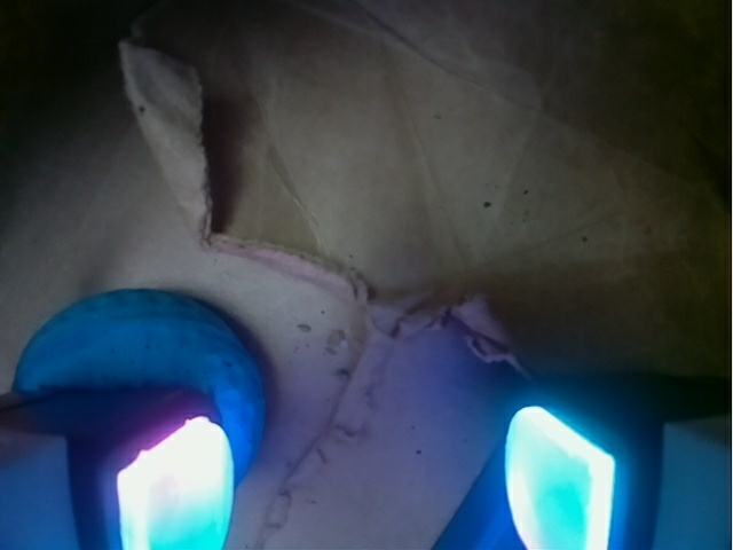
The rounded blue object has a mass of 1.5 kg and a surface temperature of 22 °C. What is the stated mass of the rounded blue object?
1.5 kg

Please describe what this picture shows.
The picture shows two brightly lit gripper fingers in the foreground, with a rounded blue object at the left and a pale, creased, torn-edged sheet in dim light.

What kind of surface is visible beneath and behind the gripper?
It is a pale, creased surface with ragged, torn edges and small dark specks.

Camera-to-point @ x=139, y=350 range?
approx. 65 mm

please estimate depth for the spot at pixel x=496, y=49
approx. 76 mm

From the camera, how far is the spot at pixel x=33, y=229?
approx. 73 mm

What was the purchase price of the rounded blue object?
The photo cannot show that.

